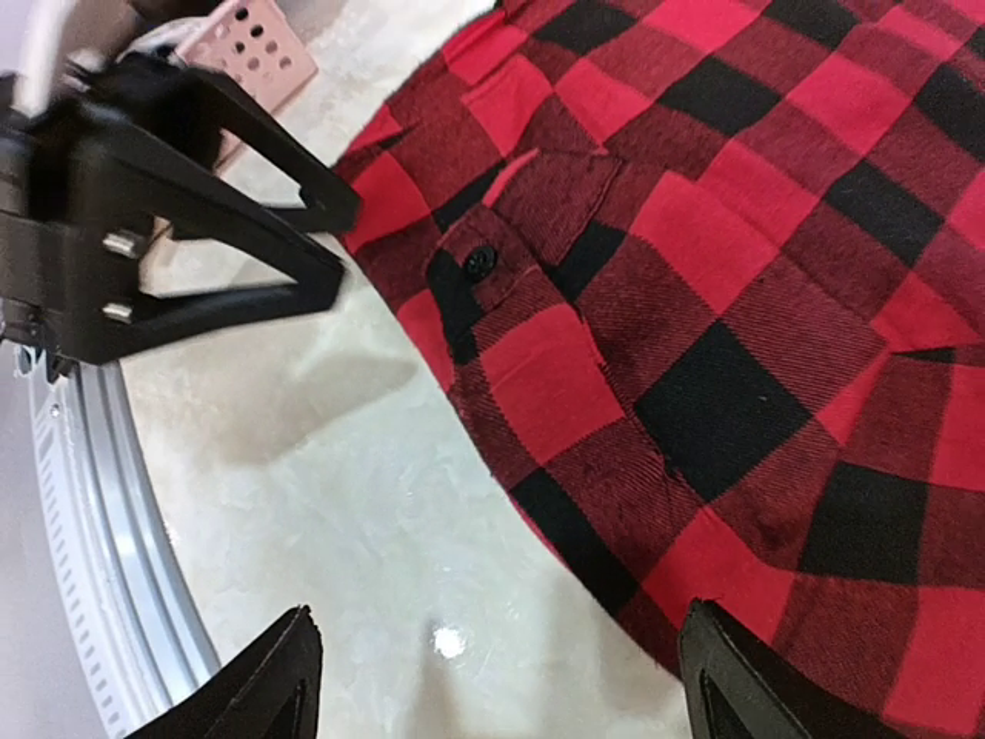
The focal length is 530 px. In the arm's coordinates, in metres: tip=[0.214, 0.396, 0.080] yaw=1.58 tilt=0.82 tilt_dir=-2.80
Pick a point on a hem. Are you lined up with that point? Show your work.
Hem: pixel (516, 439)
Spot straight below the gripper: (575, 597)
Offset right in the image ≈ -0.007 m
Offset up in the image ≈ 0.046 m
Image right, in the arm's axes = (cos(yaw), sin(yaw)) = (cos(1.58), sin(1.58)) = (-0.009, 1.000)
Image up, in the arm's axes = (-sin(yaw), cos(yaw)) = (-1.000, -0.009)
Move = offset right × image right + offset up × image up = -0.007 × (-0.009, 1.000) + 0.046 × (-1.000, -0.009) = (-0.046, -0.007) m
New position = tip + move = (0.214, 0.396) + (-0.046, -0.007) = (0.168, 0.389) m
Length of the move = √((-0.046)² + (-0.007)²) = 0.047 m
Lined up (within 0.02 m)? 0.047 ≥ 0.02, so no
